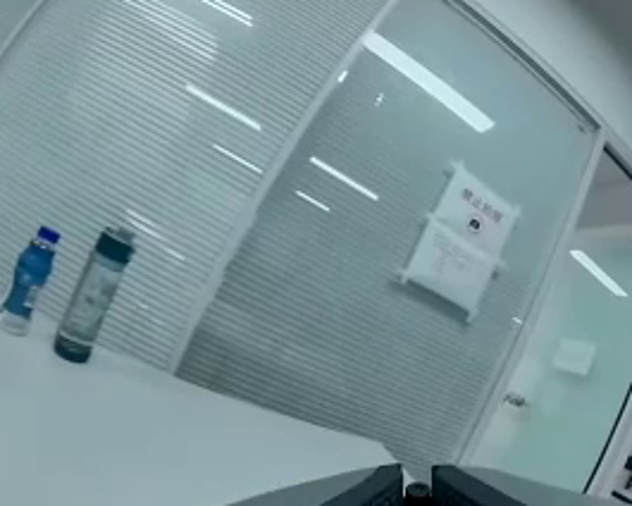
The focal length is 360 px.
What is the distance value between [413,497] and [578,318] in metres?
2.187

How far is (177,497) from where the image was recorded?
0.417 metres

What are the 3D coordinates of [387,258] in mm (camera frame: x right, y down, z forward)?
(242, 19, 1221)

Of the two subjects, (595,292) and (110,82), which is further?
(595,292)

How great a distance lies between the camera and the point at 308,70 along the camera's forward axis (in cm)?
122.4

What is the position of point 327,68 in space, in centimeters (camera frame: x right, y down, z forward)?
(1.9, -65.1, 123.2)

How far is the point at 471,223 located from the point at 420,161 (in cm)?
29.8

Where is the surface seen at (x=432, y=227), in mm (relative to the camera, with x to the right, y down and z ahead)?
(409, -95, 1236)

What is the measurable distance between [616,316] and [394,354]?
1.510 m

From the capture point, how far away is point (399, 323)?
121.1 cm

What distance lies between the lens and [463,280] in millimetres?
1241

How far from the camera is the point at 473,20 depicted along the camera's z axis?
1.326 meters

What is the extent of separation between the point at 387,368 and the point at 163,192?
3.054ft

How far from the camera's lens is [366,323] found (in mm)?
1199

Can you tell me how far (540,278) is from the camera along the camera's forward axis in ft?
4.226

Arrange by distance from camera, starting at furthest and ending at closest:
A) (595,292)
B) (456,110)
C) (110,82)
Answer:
(595,292)
(456,110)
(110,82)

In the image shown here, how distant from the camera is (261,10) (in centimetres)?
122.1

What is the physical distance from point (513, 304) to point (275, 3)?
146.3cm

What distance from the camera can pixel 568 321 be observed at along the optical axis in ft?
5.591

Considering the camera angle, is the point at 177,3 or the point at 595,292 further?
the point at 595,292

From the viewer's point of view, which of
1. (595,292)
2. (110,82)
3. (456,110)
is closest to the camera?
(110,82)

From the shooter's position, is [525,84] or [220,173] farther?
[525,84]

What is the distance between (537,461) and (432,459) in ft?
3.179
